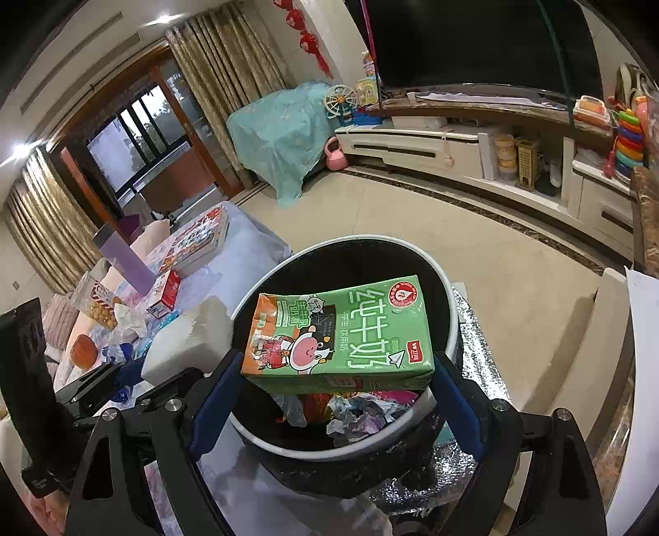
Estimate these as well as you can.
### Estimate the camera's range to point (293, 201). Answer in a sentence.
Its depth is about 1.74 m.

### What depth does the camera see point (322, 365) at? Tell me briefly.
0.10 m or so.

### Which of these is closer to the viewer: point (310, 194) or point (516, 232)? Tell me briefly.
Point (516, 232).

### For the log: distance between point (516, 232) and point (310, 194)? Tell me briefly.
Around 1.35 m.

